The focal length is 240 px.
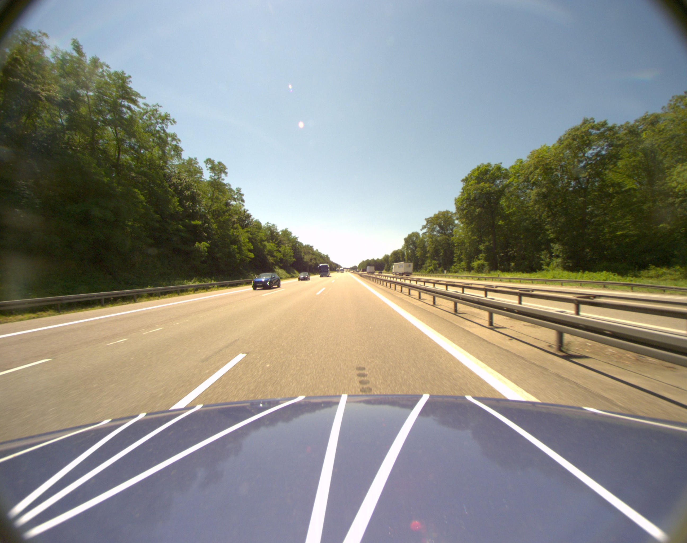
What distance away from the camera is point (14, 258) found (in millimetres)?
13399

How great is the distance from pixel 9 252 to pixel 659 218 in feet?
201

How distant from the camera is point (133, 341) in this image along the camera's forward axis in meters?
6.29

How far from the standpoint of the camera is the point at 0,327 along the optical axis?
8872mm

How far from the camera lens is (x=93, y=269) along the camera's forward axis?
56.7 ft

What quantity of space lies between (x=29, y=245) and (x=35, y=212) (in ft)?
6.37

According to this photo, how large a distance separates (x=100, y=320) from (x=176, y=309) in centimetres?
263

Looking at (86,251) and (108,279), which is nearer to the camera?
(86,251)

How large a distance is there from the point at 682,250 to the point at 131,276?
57759mm

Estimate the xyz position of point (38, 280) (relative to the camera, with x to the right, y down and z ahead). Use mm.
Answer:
(-16981, 343, 13362)

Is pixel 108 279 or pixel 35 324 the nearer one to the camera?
pixel 35 324

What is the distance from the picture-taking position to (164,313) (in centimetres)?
1078

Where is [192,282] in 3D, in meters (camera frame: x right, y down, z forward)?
(-15.76, 0.87, 25.00)

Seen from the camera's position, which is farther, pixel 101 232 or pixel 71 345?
pixel 101 232

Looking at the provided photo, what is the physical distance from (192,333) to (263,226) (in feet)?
256

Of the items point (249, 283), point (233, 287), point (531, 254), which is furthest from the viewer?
point (531, 254)

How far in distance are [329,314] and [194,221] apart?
29540mm

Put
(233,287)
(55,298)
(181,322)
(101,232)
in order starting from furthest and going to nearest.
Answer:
(233,287) → (101,232) → (55,298) → (181,322)

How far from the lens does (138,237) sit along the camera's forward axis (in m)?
22.4

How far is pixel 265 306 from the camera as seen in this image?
12.1 metres

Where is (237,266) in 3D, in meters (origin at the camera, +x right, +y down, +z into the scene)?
(-18.19, -1.37, 41.05)

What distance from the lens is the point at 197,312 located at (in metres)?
10.7

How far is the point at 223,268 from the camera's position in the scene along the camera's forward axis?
32.9 metres
